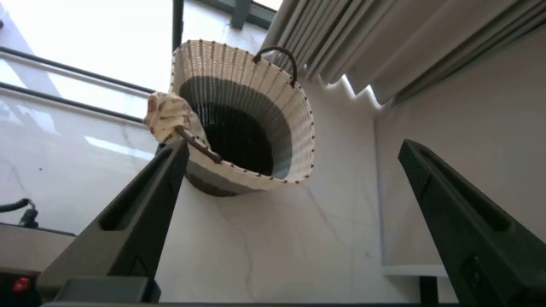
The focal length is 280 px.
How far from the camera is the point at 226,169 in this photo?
0.709 meters

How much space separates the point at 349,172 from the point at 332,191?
14.4cm

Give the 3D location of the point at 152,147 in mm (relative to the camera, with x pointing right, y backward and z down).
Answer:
(-468, -1071, -28)

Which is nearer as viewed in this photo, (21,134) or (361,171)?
(21,134)

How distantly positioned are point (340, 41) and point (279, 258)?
0.960m

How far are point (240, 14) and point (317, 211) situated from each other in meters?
1.021

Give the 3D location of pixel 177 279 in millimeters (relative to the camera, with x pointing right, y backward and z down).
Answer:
(-330, -947, 433)

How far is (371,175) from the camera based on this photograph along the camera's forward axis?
1403 mm

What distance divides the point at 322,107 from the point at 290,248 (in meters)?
0.709

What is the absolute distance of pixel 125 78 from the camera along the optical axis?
3.715 ft

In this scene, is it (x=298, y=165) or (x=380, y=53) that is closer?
(x=298, y=165)

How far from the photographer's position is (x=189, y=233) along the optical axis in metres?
1.015

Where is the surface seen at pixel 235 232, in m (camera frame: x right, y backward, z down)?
(-0.142, -1.075, 0.305)

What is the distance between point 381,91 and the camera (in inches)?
57.69

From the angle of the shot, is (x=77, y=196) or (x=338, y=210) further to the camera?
(x=338, y=210)

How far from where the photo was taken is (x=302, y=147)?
33.50 inches

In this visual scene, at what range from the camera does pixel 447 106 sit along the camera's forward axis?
1175mm

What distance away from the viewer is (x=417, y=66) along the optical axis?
4.105 feet

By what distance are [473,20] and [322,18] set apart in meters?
0.557

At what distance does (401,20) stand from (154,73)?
104.2 centimetres

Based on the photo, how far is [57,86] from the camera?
1.024 m
